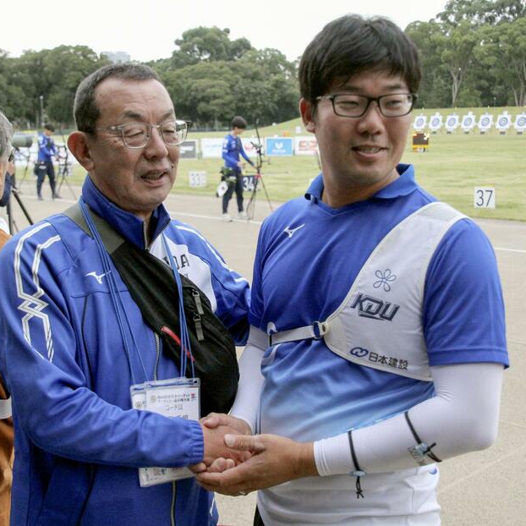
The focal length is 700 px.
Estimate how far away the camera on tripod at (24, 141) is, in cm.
679.7
